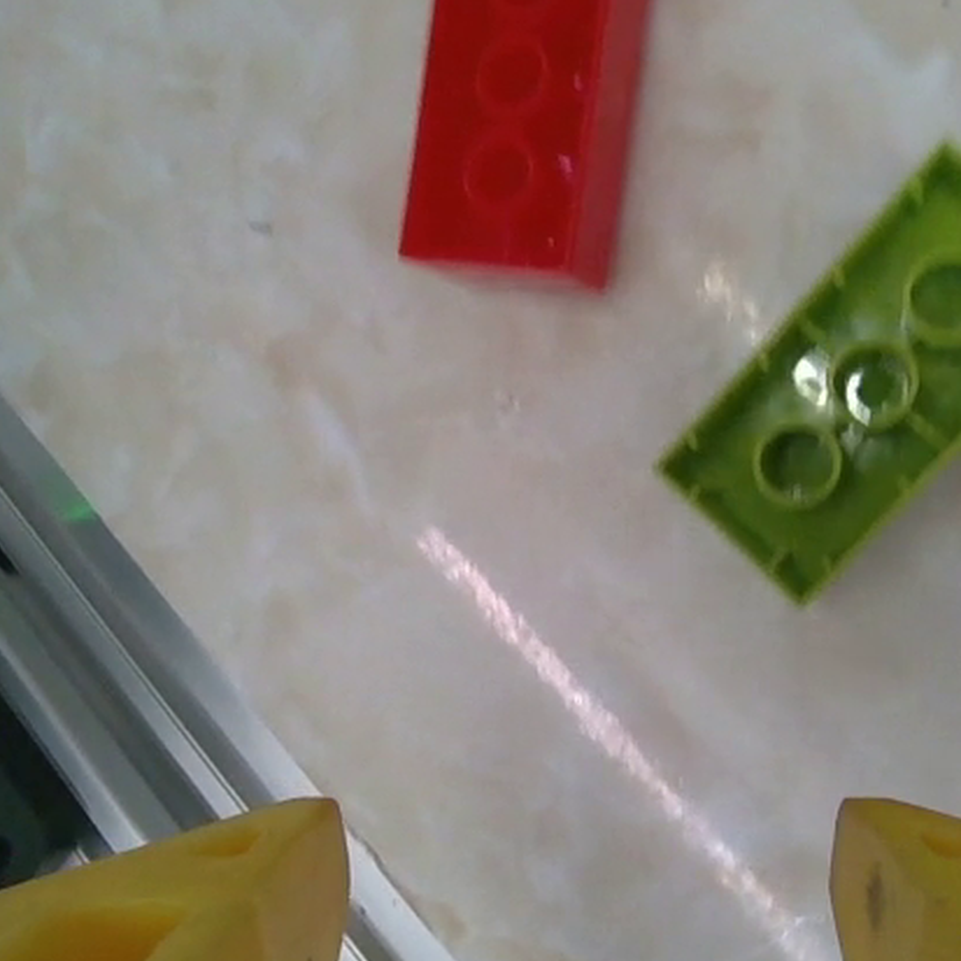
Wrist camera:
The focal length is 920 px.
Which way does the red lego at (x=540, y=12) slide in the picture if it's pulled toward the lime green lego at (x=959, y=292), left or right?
Right.
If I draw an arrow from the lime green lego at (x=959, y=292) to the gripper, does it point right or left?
Left.
